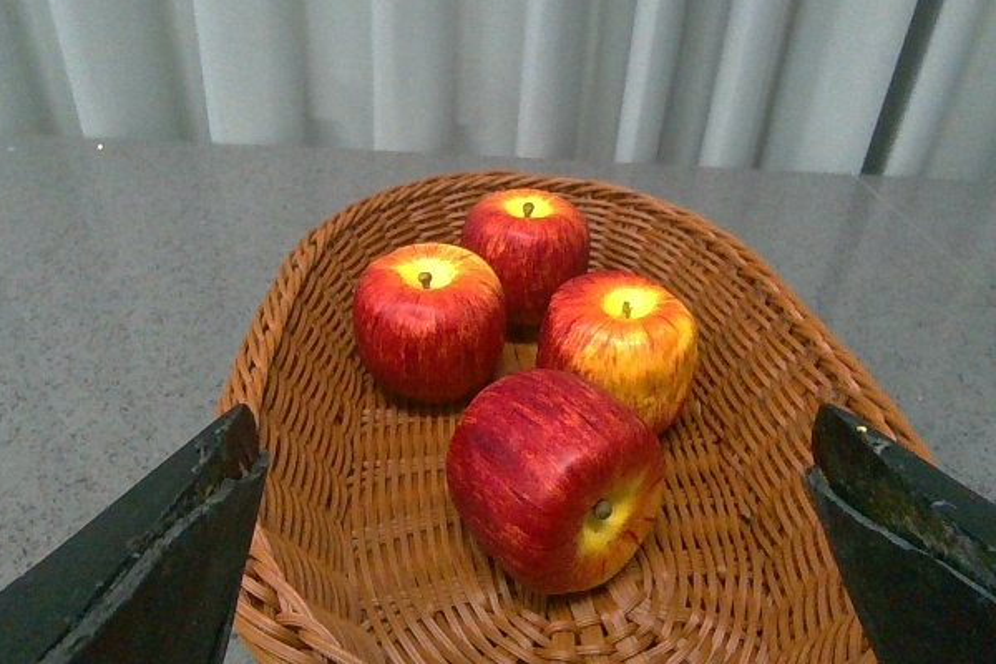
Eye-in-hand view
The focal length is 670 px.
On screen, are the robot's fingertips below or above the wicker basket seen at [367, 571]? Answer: Above
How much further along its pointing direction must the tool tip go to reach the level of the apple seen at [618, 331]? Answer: Roughly 13.7 cm
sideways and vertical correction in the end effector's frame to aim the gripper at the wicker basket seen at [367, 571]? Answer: 4.3 cm left, 13.8 cm down
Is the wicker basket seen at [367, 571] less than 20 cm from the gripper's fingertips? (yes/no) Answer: Yes
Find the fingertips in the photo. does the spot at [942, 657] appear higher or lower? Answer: Lower
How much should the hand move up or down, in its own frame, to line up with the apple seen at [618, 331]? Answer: 8.0 cm down
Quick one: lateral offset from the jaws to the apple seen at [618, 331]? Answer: 5.1 cm right
